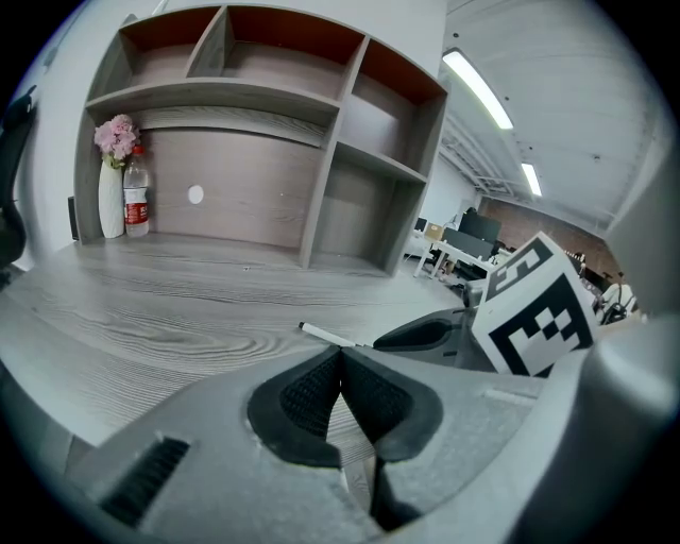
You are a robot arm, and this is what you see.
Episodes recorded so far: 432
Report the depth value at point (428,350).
Looks like 0.12 m.
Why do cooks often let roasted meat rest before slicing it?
Resting helps the meat hold on to its juices, so less runs out when it is cut.
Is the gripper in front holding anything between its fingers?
It doesn't appear to be.
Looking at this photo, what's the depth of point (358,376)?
Looks like 0.08 m.
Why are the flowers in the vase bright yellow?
The flowers in the vase are actually pink, not yellow.
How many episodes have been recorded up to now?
432 episodes
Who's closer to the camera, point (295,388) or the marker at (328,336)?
Point (295,388) sits closer.
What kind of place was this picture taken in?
It looks like an office or workspace, with a wood-grain desk and attached shelves in the foreground.
